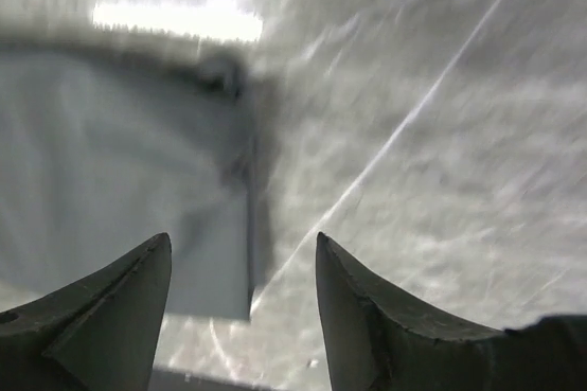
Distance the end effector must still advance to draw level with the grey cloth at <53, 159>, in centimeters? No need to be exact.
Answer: Approx. 8 cm.
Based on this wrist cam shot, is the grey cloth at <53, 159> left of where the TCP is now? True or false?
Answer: true
